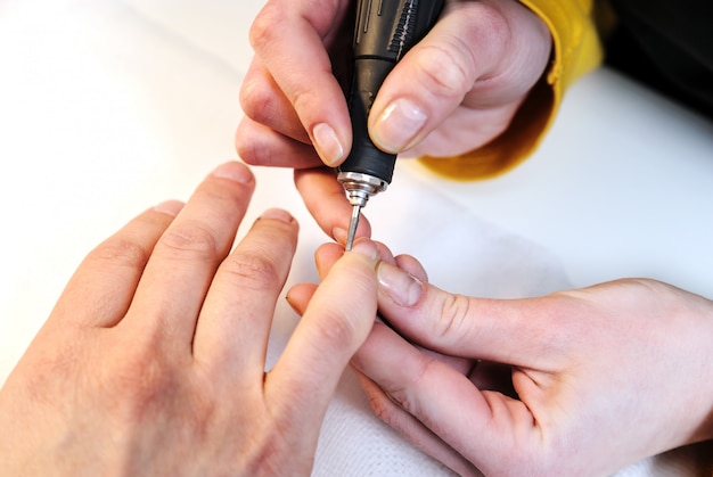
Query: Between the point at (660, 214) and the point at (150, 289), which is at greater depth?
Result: the point at (660, 214)
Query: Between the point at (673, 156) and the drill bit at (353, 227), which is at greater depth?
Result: the point at (673, 156)
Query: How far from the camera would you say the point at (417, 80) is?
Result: 258 millimeters
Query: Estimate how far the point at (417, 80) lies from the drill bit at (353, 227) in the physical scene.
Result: 43 millimeters
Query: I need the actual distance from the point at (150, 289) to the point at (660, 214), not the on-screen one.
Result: 181 millimeters
